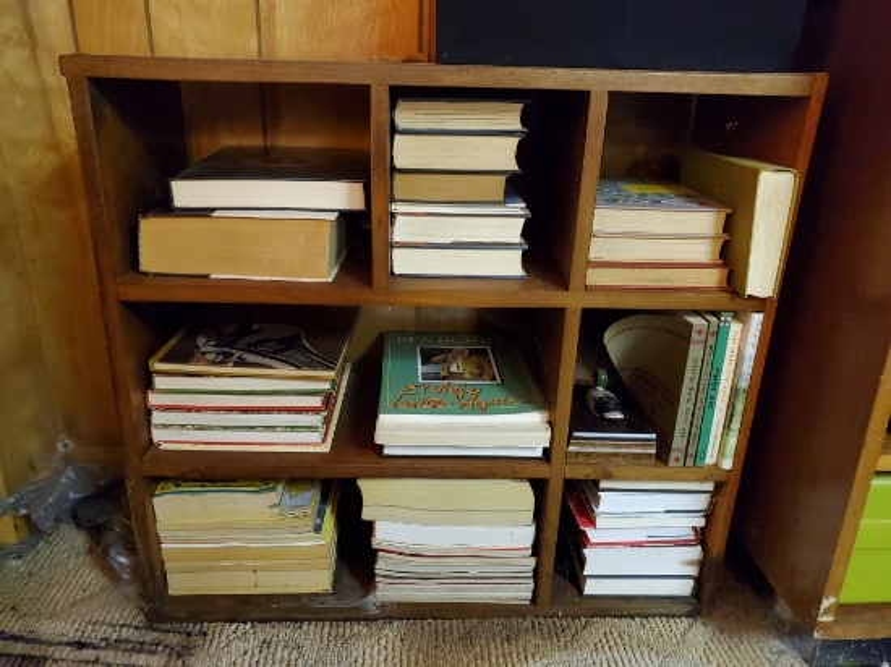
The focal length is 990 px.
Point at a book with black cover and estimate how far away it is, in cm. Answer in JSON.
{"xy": [274, 178], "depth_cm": 120.2}
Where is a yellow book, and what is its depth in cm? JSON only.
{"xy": [747, 214], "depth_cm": 117.8}
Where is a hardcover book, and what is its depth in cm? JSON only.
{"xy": [243, 243], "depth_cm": 120.7}
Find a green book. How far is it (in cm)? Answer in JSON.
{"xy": [456, 379], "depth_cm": 135.5}
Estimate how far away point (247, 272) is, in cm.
121.9
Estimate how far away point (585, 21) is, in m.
1.117
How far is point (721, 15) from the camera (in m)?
1.126
